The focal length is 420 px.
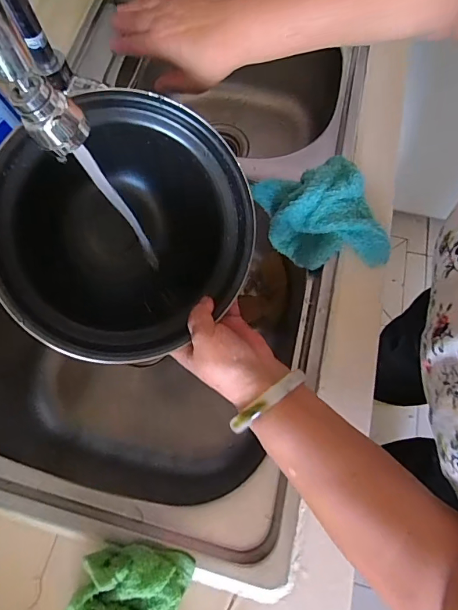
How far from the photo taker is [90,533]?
401 millimetres

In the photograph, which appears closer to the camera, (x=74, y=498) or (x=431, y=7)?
(x=431, y=7)

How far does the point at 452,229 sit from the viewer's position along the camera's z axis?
308 mm

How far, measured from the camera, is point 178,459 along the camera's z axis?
23.84 inches

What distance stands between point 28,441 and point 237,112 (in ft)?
2.09

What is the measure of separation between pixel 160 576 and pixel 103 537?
7.1 centimetres

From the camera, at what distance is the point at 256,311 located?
0.64 metres

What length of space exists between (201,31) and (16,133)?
0.619ft

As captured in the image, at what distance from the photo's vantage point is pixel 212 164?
389mm

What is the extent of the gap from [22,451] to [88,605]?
25.0 cm

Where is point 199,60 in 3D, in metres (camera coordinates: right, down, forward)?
(-0.030, -0.237, 0.371)

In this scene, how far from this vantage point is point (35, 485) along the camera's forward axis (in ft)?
1.41

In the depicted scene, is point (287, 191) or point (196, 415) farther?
point (196, 415)

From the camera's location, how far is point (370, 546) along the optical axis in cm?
30.3

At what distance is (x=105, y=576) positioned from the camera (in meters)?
0.35

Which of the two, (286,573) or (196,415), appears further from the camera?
(196,415)

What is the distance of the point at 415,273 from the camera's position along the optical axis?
128.9 centimetres

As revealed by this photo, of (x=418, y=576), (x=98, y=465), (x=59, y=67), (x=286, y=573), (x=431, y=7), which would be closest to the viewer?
(x=418, y=576)

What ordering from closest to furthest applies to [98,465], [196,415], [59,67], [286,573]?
[286,573] → [59,67] → [98,465] → [196,415]

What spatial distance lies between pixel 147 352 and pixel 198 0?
32.9 cm

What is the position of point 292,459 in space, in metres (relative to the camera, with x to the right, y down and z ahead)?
(0.047, 0.115, 0.341)

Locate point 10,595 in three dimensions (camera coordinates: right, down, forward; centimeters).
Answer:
(-19.9, 25.5, 39.9)

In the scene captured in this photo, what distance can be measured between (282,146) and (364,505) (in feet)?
2.01
